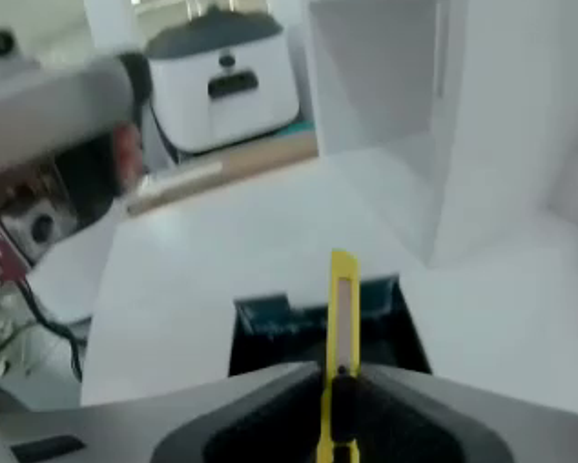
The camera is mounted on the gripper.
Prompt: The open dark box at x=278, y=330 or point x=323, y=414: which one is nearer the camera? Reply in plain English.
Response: Point x=323, y=414.

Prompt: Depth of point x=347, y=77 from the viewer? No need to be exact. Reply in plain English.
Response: Around 0.35 m.

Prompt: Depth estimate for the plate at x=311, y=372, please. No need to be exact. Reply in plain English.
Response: I can't spot any plate.

